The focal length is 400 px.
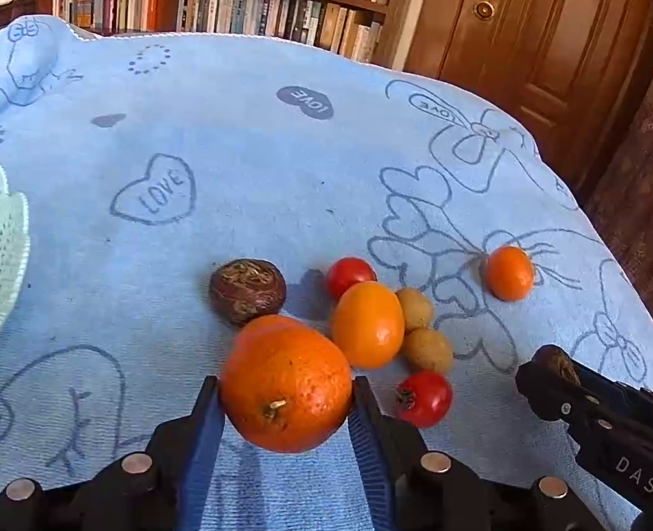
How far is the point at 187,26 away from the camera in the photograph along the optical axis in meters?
1.226

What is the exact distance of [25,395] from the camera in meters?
0.134

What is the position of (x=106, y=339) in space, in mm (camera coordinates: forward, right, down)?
(170, -106, 35)

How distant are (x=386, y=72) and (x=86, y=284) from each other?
50.3cm

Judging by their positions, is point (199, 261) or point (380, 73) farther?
point (380, 73)

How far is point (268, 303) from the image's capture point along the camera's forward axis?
196 mm

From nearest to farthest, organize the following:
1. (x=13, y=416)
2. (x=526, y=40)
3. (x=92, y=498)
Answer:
1. (x=92, y=498)
2. (x=13, y=416)
3. (x=526, y=40)

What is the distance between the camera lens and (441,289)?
26.1 centimetres

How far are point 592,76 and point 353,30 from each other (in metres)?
0.838

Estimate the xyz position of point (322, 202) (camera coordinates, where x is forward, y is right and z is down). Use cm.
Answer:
(29.2, -0.2, -4.7)

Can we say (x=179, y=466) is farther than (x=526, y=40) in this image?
No

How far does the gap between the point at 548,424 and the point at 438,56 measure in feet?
4.381

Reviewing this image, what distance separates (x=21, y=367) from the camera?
142 millimetres

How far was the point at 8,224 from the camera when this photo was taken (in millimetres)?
157

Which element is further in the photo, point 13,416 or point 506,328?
point 506,328

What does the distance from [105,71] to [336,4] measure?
940 millimetres

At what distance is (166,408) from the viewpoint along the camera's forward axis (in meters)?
0.156

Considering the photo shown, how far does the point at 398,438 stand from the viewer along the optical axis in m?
0.086

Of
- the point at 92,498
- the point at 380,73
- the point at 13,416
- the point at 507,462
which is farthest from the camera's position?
the point at 380,73

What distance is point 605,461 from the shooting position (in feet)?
0.371

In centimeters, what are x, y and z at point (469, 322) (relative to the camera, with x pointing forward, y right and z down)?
(24.5, 9.3, 3.5)

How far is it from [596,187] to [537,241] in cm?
111.0

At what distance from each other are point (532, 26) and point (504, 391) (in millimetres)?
1345
